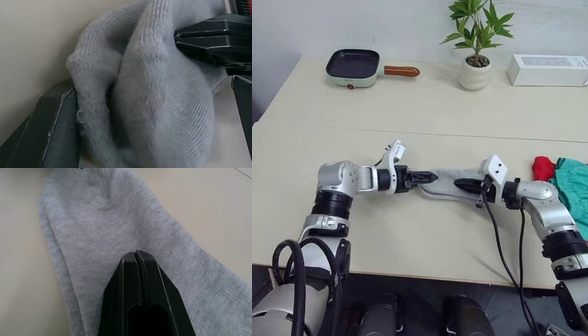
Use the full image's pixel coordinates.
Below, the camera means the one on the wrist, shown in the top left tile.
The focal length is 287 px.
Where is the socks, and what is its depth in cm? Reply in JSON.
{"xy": [150, 106], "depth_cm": 8.2}
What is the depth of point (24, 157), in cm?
6.0
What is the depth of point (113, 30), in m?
0.10
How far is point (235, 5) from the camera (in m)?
0.25
